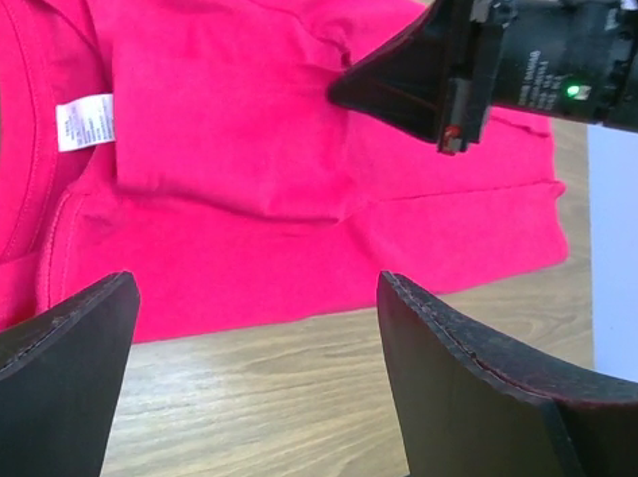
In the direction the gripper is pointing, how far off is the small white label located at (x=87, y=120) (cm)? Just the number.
13.7

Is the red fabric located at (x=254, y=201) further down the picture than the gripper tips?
no

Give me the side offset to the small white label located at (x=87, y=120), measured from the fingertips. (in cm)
left: 9.4

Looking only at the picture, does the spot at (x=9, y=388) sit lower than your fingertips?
yes

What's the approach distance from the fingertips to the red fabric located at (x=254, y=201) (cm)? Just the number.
14.7

